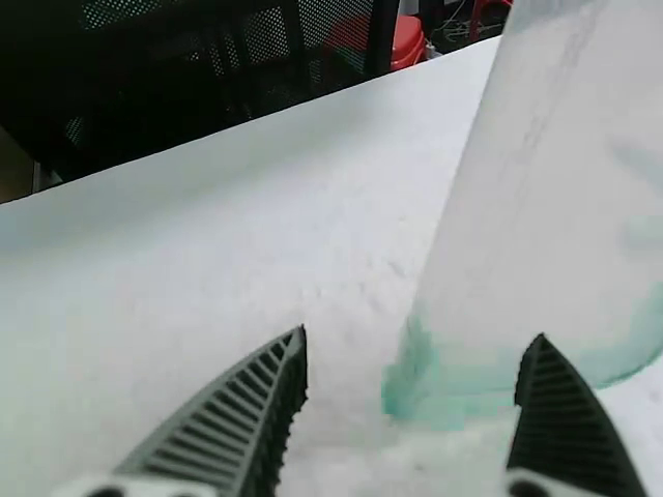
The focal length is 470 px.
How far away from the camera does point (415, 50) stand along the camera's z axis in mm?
1172

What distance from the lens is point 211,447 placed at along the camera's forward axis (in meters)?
0.09

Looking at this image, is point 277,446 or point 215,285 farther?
point 215,285

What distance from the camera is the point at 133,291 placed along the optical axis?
1.114 feet

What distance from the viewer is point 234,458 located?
86mm

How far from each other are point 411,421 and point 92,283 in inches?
9.92

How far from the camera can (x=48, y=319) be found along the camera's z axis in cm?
33.2

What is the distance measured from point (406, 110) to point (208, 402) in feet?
1.33

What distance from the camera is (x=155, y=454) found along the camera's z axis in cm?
8.4

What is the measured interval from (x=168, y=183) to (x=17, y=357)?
0.579 feet

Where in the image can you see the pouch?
(539, 207)

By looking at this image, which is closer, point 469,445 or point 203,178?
point 469,445

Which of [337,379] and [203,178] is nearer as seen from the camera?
[337,379]

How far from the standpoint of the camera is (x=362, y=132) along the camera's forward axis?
1.435 ft

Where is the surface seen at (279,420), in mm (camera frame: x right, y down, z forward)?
(-12, 38, 103)

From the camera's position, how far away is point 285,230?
36.0 cm

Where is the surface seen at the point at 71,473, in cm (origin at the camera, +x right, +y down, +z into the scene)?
(-14.3, 12.3, 25.5)

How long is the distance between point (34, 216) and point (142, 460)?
0.40m
